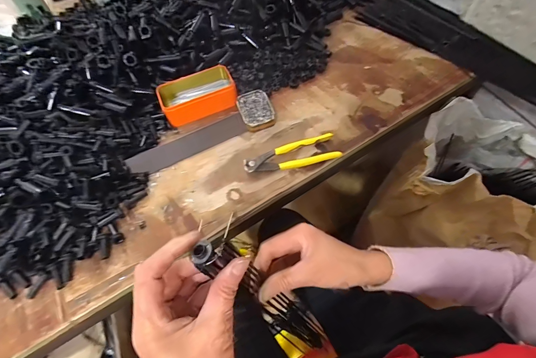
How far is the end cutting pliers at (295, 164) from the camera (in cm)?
50.3
